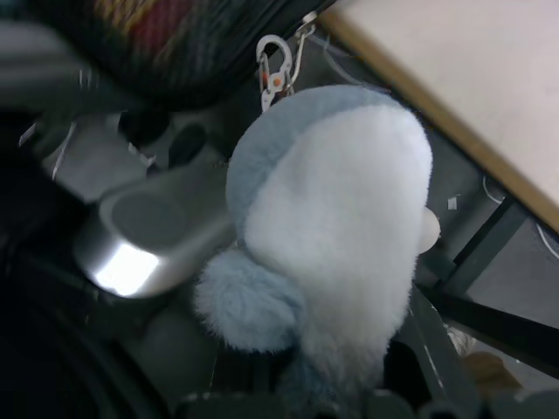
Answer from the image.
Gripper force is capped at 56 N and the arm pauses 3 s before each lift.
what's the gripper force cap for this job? 56 N
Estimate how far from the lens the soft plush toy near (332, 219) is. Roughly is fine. 59 mm
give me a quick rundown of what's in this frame A fluffy blue-grey and white plush hangs from a metal clip beside a pale tabletop, with a shiny metallic part and dark clutter around it.
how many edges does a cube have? A cube has 12 edges.
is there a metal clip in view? Yes, there is.
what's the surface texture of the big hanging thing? Soft and fuzzy, like short fur.
